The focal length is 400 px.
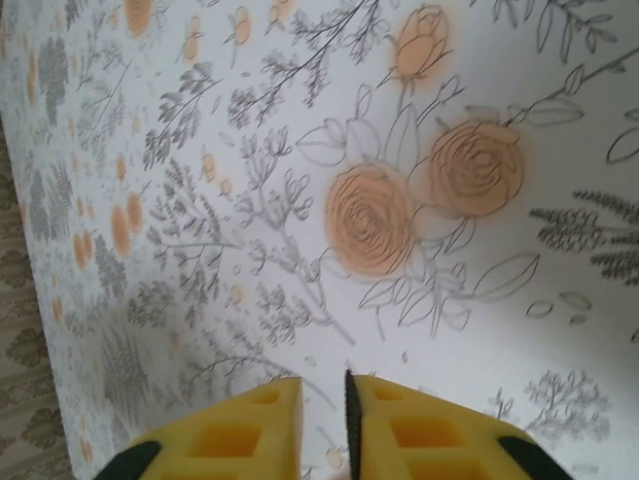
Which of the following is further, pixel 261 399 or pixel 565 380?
pixel 565 380

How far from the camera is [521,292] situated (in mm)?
104

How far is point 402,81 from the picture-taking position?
0.121m

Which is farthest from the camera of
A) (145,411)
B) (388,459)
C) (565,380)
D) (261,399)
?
(145,411)

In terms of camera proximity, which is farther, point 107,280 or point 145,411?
point 107,280

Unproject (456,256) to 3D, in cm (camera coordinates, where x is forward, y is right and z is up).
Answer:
(11.6, 4.0, -0.5)

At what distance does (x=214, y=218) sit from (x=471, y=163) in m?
0.143

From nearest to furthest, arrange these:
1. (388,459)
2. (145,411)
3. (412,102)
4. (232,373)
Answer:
(388,459) → (412,102) → (232,373) → (145,411)

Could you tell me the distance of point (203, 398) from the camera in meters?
0.254

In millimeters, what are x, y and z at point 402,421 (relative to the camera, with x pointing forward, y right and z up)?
(70, 15, -32)

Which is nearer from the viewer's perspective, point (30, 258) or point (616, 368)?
point (616, 368)

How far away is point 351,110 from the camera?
137mm

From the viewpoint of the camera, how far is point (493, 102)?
10.3cm

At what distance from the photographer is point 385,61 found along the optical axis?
0.124 metres

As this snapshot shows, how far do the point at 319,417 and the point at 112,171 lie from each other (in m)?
0.258

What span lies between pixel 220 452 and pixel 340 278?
88 mm

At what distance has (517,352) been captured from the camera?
0.107 metres

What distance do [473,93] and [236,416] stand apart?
96 mm

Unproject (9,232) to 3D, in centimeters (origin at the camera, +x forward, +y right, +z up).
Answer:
(71.6, -55.6, 1.4)

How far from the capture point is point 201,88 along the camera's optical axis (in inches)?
8.09

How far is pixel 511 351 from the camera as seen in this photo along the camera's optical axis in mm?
108

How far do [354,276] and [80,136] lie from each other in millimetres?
346

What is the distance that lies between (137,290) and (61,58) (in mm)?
252
